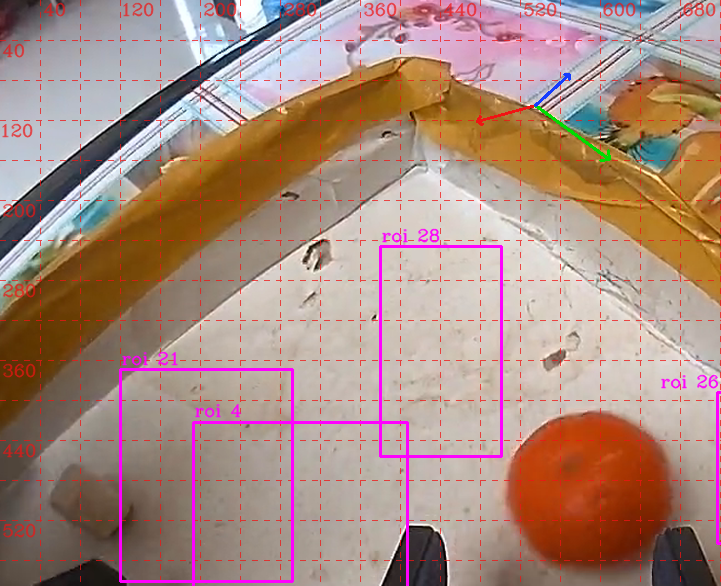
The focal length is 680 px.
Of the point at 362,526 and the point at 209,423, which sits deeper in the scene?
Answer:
The point at 209,423
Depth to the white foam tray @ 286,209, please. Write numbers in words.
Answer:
Twenty-one centimetres
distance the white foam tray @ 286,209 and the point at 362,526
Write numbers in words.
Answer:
Ten centimetres
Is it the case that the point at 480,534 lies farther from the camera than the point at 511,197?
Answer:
No
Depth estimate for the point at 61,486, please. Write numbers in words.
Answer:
Seventeen centimetres
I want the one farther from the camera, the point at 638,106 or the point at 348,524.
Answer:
The point at 638,106
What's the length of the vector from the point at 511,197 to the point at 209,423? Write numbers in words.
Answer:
Eleven centimetres
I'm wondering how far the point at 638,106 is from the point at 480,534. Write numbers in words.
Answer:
Eighteen centimetres
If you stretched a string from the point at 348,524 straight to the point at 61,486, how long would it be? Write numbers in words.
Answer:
Eight centimetres
